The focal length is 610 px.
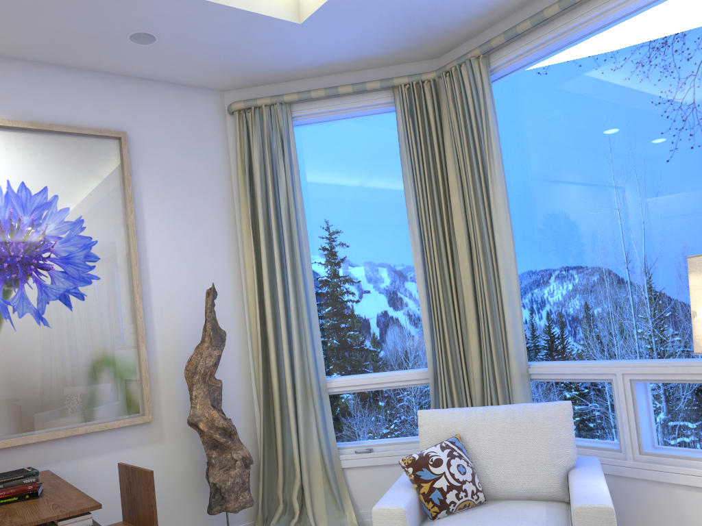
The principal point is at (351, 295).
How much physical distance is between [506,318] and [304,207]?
125 cm

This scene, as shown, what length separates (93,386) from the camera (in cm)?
287

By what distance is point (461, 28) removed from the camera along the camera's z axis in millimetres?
2997

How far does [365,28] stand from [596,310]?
170cm

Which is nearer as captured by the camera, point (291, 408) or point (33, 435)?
point (33, 435)

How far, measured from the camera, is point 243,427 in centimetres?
331

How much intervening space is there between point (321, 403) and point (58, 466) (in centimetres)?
129

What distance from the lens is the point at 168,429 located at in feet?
10.1

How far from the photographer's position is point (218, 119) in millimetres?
3418

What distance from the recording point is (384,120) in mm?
3415

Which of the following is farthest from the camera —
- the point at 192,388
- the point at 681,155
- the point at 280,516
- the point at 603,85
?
the point at 280,516

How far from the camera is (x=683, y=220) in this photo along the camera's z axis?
7.91 ft

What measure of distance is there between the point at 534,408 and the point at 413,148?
1.54 meters

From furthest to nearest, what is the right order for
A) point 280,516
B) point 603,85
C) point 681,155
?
1. point 280,516
2. point 603,85
3. point 681,155

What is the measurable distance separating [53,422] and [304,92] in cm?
209

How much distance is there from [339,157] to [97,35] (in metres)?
1.35

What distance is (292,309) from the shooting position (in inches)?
129

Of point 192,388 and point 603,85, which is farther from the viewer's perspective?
point 192,388

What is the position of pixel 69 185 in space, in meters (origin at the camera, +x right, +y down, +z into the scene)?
(-1.34, -0.53, 2.90)

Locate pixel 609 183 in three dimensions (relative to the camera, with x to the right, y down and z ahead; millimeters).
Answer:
(1127, -488, 2651)

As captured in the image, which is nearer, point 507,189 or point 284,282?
point 507,189

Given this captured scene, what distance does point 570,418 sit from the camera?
2.39 metres

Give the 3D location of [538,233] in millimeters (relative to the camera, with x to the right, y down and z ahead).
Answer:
(913, -301, 2955)
